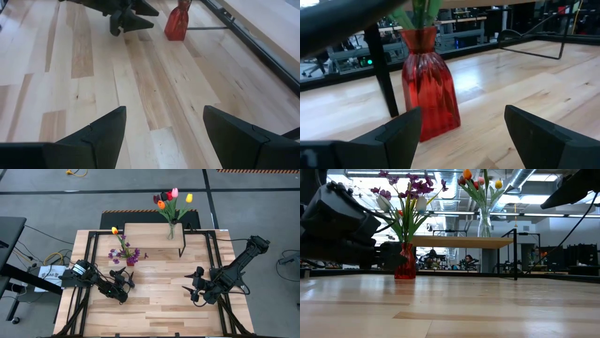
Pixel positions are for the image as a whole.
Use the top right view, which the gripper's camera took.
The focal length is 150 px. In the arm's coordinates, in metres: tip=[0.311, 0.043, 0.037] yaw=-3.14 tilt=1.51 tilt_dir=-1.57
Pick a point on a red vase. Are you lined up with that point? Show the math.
Red vase: at (429, 80)
Where the gripper would land if lowered vertically: (463, 164)
Offset right in the picture ≈ -0.031 m
Offset up in the picture ≈ 0.040 m
Picture right, in the arm's axes = (cos(yaw), sin(yaw)) = (cos(-3.14), sin(-3.14)) = (-1.000, -0.002)
Picture up, in the arm's axes = (-sin(yaw), cos(yaw)) = (0.002, -1.000)
Move = offset right × picture right + offset up × picture up = -0.031 × (-1.000, -0.002) + 0.040 × (0.002, -1.000) = (0.031, -0.040) m
Goal = tip + move = (0.311, 0.043) + (0.031, -0.040) = (0.342, 0.003) m
Length of the move = √(0.031² + (-0.040)²) = 0.051 m
Lined up (within 0.02 m)? 0.051 ≥ 0.02, so no
